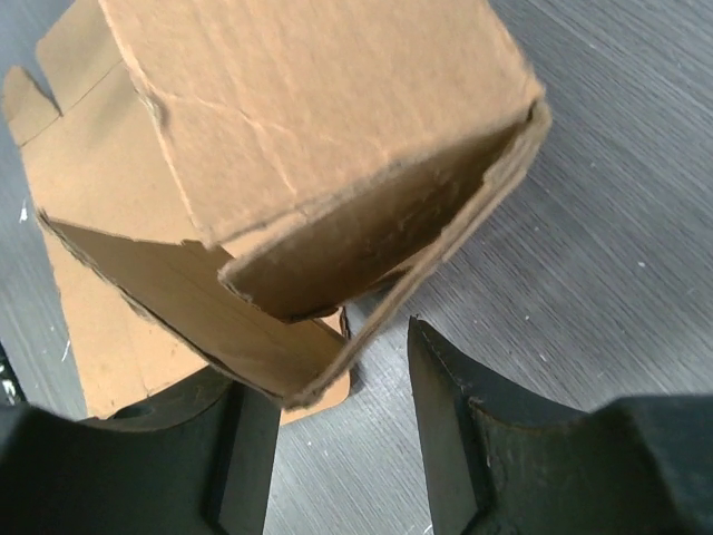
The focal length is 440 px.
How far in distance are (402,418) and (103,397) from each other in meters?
0.253

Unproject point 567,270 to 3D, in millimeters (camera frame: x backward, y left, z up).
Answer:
(-220, -109, 1)

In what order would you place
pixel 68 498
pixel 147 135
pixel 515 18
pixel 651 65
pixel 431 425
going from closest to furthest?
pixel 68 498 → pixel 431 425 → pixel 651 65 → pixel 515 18 → pixel 147 135

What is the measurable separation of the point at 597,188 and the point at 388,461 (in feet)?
0.611

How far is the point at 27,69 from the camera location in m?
0.408

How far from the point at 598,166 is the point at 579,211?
2.3cm

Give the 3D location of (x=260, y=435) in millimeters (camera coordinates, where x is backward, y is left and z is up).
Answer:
(-106, 22, -39)

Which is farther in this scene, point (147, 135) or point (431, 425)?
point (147, 135)

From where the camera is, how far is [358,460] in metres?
0.262

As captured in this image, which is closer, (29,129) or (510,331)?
(510,331)

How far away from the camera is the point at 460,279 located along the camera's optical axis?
241 millimetres

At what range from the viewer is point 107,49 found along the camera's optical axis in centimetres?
36.4

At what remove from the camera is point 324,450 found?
0.271 m

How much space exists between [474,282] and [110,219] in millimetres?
292

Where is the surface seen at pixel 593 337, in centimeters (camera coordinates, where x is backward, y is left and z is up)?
(-21.4, -12.0, -3.2)

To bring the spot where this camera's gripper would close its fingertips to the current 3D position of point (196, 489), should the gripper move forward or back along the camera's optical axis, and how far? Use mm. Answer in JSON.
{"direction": "back", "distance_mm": 84}

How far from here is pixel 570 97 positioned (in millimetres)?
221

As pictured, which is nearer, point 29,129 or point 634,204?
point 634,204

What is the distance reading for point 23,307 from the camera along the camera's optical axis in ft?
1.310

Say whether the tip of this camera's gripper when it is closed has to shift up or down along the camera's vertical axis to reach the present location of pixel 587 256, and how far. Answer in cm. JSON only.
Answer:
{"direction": "up", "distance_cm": 2.6}

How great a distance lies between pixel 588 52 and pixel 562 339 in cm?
14.5

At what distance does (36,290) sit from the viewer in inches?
15.47

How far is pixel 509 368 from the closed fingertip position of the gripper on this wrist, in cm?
12.1

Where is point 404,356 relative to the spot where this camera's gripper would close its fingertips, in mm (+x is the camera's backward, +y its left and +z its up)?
(-103, -33, -30)

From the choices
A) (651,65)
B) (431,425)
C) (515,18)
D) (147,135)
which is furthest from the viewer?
(147,135)

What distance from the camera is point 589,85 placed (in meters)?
0.217

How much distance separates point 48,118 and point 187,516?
44.5 centimetres
